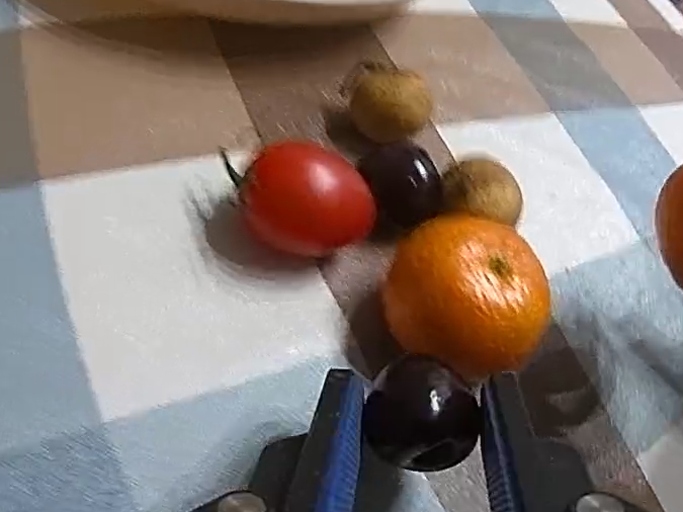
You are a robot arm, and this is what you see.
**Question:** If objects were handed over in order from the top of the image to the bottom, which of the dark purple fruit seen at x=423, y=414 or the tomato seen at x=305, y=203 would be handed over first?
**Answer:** The tomato.

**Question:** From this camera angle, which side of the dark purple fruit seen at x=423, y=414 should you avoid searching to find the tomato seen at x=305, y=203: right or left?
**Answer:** Right.

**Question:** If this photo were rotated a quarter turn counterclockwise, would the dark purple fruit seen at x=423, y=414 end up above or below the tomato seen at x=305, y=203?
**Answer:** Above.

